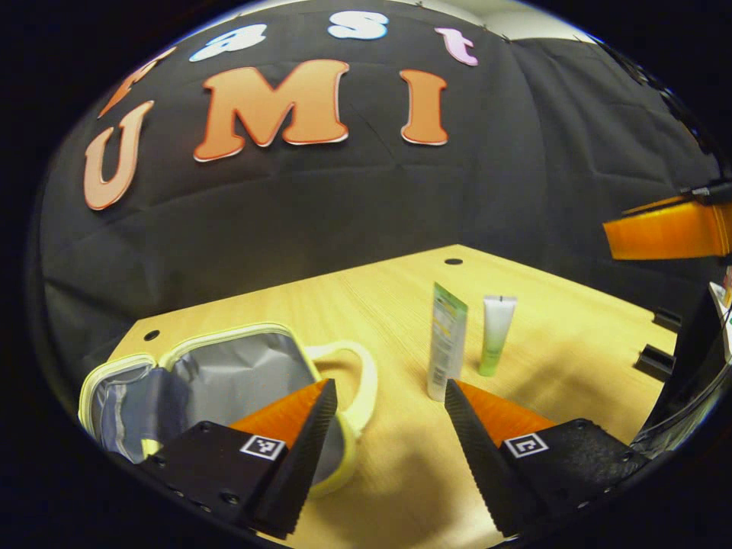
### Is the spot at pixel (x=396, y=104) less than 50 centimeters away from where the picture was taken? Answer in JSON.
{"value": true}

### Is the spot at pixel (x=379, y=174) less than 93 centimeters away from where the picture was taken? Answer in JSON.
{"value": true}

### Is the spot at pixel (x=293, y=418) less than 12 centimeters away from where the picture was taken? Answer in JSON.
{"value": true}

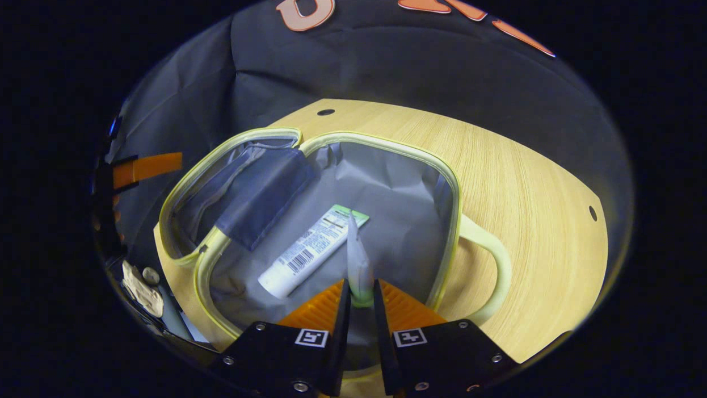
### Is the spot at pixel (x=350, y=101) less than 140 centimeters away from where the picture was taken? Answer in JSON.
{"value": true}

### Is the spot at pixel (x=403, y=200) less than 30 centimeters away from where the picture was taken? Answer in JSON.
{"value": true}

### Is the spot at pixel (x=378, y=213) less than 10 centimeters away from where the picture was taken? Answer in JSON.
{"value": false}

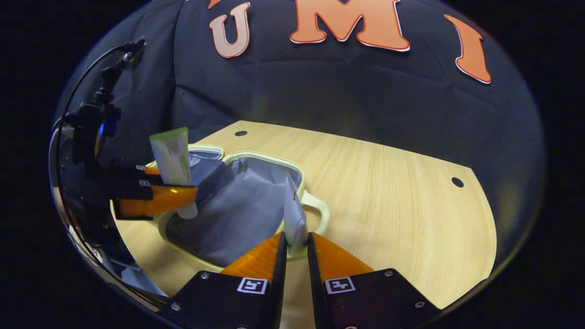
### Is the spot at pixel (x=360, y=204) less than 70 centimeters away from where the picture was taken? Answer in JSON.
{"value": true}

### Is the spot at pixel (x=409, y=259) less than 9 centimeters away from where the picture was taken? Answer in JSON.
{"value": false}

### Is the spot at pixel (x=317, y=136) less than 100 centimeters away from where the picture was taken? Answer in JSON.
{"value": true}

